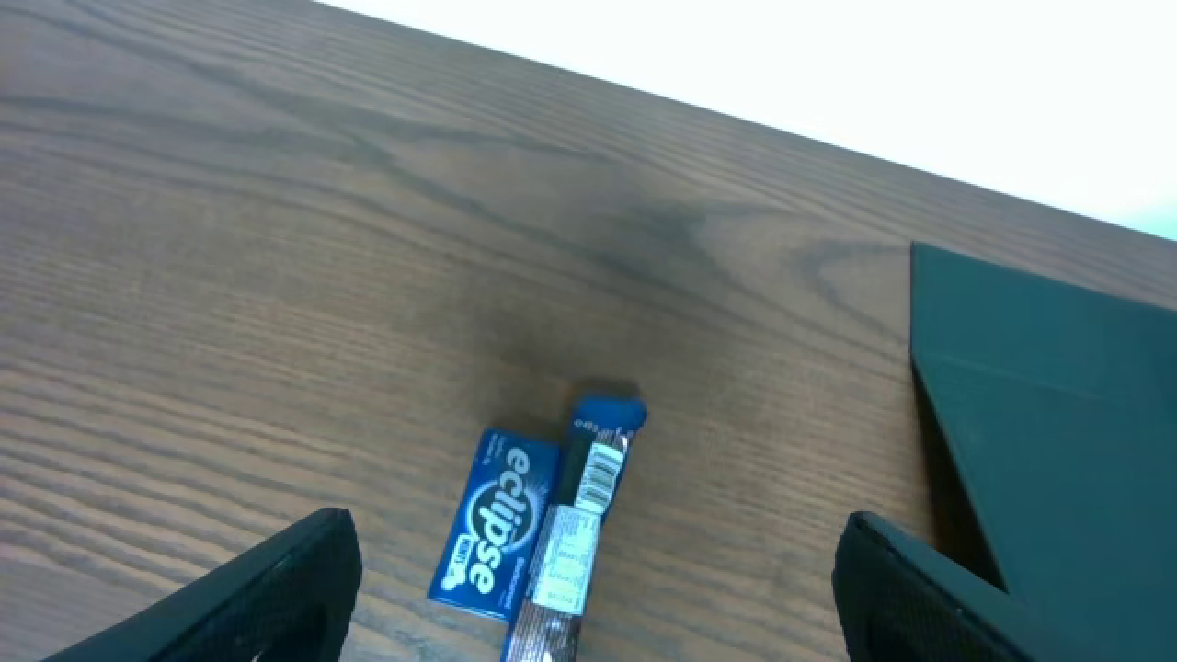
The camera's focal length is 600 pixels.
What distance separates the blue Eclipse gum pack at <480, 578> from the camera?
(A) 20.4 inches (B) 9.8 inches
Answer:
(B) 9.8 inches
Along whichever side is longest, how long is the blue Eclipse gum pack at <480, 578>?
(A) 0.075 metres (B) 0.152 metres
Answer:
(A) 0.075 metres
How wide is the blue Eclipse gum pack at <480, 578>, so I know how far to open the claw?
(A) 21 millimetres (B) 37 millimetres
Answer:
(B) 37 millimetres
